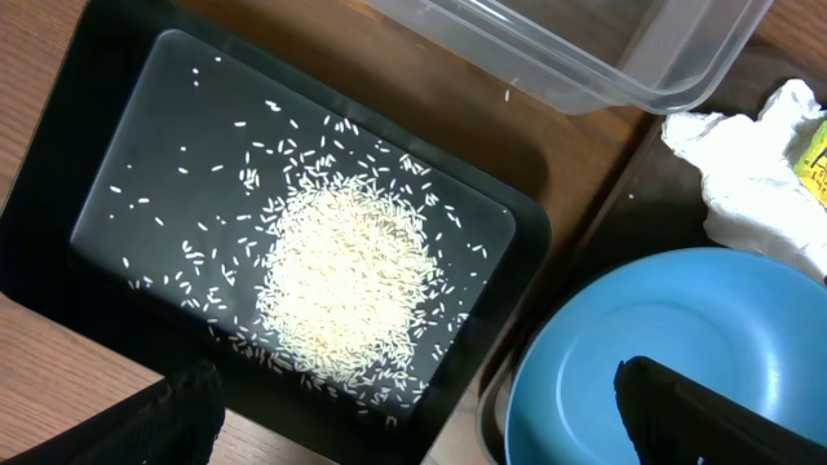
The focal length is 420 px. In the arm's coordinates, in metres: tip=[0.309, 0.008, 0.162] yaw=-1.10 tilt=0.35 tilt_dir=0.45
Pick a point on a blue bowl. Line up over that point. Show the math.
Blue bowl: pixel (713, 310)
Going straight down, the gripper lands at: (413, 258)
Error right in the image ≈ 0.187 m
Error up in the image ≈ -0.030 m
Image right, in the arm's axes = (cos(yaw), sin(yaw)) = (cos(-1.10), sin(-1.10)) = (0.454, -0.891)
Image up, in the arm's axes = (-sin(yaw), cos(yaw)) = (0.891, 0.454)
Move = error right · image right + error up · image up = 0.187 · (0.454, -0.891) + (-0.030) · (0.891, 0.454) = (0.058, -0.180) m
Target = tip + move = (0.309, 0.008) + (0.058, -0.180) = (0.367, -0.172) m
Length of the move = √(0.058² + (-0.180)²) = 0.189 m
Already lined up (within 0.02 m)? 0.189 ≥ 0.02, so no
